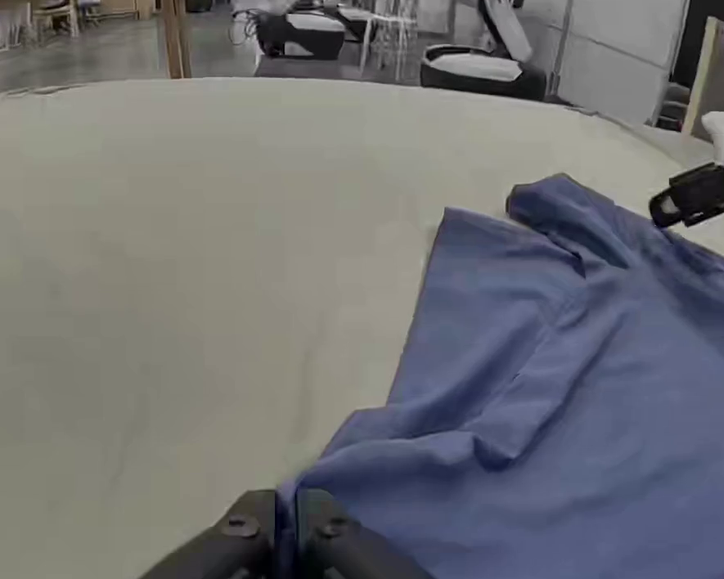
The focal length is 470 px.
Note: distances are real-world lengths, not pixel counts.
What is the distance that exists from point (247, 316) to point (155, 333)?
0.210ft

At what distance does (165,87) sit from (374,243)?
2.209 feet

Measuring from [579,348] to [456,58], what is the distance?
249.8cm

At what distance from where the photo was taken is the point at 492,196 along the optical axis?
52.2 centimetres

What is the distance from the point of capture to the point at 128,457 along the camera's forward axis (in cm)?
21.0

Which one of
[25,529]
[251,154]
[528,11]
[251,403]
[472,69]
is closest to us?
[25,529]

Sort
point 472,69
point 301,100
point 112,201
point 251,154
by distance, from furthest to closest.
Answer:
point 472,69 > point 301,100 > point 251,154 > point 112,201

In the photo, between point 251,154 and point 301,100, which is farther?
point 301,100

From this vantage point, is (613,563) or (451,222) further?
(451,222)

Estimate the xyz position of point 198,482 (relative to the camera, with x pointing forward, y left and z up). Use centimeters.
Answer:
(20.6, 7.8, -9.6)

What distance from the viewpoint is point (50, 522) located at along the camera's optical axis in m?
0.171

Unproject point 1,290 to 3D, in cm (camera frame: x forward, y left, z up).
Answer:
(29.4, 28.5, -0.1)

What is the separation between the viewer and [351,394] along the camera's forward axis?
266 millimetres

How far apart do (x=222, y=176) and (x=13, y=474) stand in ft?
1.249

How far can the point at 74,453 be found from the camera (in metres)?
0.203

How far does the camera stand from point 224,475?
21.2 centimetres

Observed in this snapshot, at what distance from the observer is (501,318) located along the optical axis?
0.325m

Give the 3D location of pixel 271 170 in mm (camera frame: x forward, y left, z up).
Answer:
(513, 101, 137)

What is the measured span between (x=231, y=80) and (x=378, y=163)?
516 mm

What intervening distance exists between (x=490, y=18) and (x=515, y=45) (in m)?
0.209

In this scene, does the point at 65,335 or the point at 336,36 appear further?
the point at 336,36

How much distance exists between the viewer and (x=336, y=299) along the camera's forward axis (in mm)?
335

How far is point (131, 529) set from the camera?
17.9 cm
